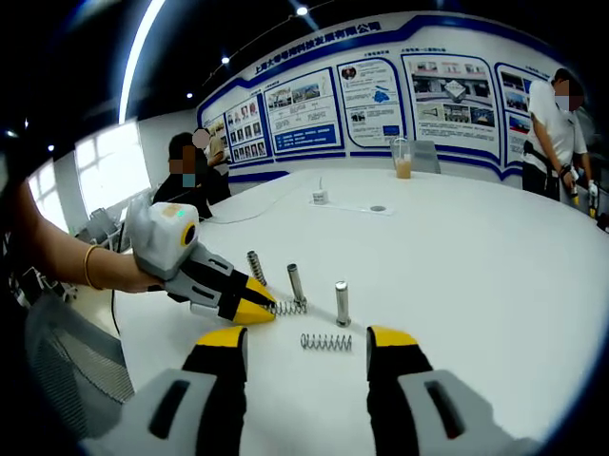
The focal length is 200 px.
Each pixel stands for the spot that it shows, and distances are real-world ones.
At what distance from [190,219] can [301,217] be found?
0.36m

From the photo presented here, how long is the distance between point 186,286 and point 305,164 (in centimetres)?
271.1

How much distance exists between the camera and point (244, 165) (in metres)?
3.47

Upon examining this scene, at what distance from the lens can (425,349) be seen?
0.15m

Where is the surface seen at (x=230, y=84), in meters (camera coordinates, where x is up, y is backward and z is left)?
(2.754, -2.673, 1.404)

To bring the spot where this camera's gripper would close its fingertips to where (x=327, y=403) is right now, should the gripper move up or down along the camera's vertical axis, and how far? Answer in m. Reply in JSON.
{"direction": "down", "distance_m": 0.081}

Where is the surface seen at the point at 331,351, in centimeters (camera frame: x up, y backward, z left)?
(-11.7, -17.4, -2.4)

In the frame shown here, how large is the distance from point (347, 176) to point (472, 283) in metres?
0.79

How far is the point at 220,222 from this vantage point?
22.98 inches

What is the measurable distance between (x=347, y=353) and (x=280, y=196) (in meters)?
0.64

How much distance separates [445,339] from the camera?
151 mm

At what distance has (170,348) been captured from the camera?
0.595ft

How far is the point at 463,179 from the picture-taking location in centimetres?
69.9

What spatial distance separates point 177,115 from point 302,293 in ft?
17.45

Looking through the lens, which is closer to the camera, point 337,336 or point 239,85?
point 337,336

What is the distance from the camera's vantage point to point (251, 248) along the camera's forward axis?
399 mm

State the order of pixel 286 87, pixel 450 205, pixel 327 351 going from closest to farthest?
1. pixel 327 351
2. pixel 450 205
3. pixel 286 87

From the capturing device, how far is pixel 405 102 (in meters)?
1.51

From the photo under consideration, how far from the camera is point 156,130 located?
3112mm

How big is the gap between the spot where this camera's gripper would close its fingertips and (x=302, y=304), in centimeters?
11.8

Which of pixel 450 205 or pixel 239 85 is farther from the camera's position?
pixel 239 85

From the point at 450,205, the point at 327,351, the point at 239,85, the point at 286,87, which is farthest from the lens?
the point at 239,85

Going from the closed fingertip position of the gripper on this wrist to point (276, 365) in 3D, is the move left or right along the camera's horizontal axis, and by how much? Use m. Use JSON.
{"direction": "left", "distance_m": 0.035}

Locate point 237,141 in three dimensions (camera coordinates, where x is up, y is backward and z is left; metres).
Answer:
(1.740, -3.251, 1.303)

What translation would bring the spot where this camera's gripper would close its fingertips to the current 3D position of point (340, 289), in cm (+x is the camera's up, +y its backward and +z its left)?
(1.1, -5.4, -2.6)

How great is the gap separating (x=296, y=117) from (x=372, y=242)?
2.58m

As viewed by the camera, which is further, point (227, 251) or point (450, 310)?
point (227, 251)
